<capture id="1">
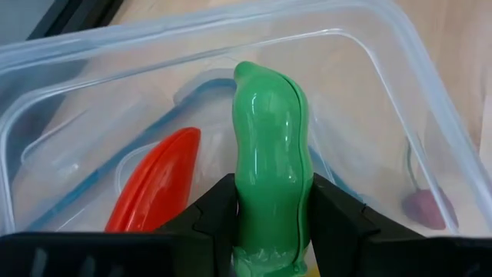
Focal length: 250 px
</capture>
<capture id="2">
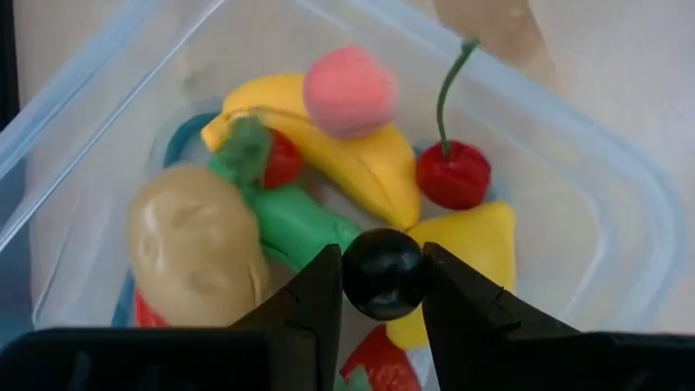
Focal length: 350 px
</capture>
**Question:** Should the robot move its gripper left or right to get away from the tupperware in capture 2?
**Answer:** right

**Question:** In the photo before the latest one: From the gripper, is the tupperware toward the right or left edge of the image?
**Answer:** right

